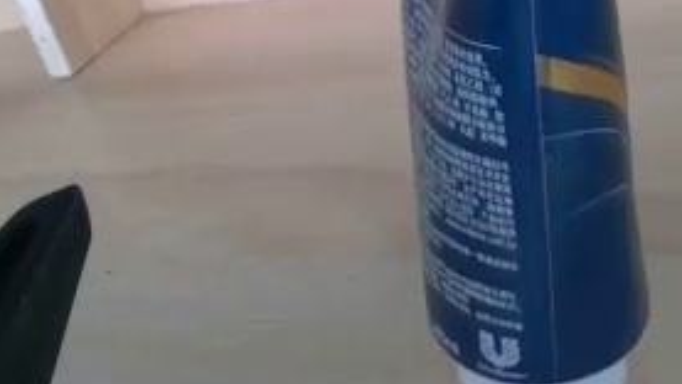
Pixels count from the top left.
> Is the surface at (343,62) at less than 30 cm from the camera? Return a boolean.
false
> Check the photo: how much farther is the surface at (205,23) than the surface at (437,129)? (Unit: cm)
37.6
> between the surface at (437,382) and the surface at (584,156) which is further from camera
surface at (437,382)
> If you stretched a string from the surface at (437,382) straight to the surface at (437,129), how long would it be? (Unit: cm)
10.2
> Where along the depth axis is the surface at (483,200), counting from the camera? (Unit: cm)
16.6
